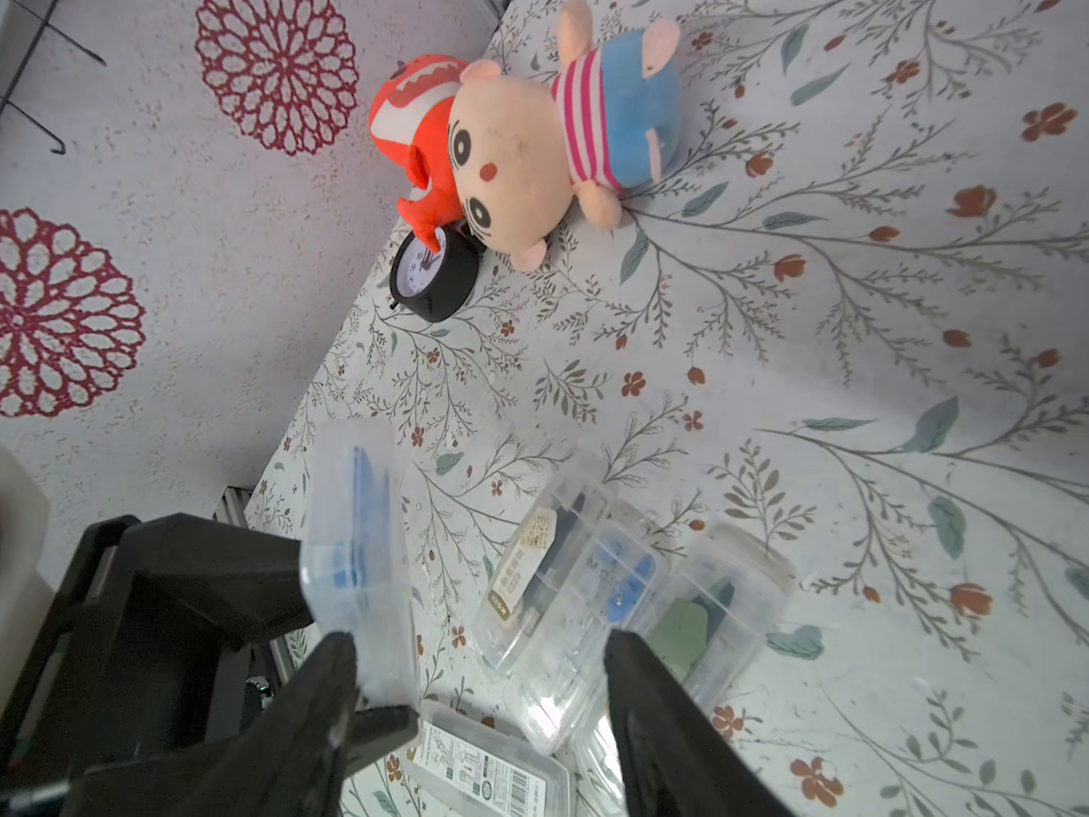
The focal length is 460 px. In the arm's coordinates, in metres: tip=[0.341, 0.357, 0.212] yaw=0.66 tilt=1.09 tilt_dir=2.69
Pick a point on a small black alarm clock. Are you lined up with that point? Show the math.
Small black alarm clock: pixel (434, 279)
Where the gripper would land if lowered vertically: (728, 652)
Error right in the image ≈ -0.179 m
Error up in the image ≈ 0.280 m
Image right, in the arm's axes = (cos(yaw), sin(yaw)) = (cos(0.66), sin(0.66)) = (0.790, 0.613)
Image up, in the arm's axes = (-sin(yaw), cos(yaw)) = (-0.613, 0.790)
Move = error right * image right + error up * image up = -0.179 * (0.790, 0.613) + 0.280 * (-0.613, 0.790) = (-0.313, 0.111) m
Target = tip + move = (0.341, 0.357) + (-0.313, 0.111) = (0.028, 0.468) m
Distance to move = sqrt((-0.313)^2 + 0.111^2) = 0.332 m
Lined up (within 0.02 m)? 0.332 >= 0.02, so no
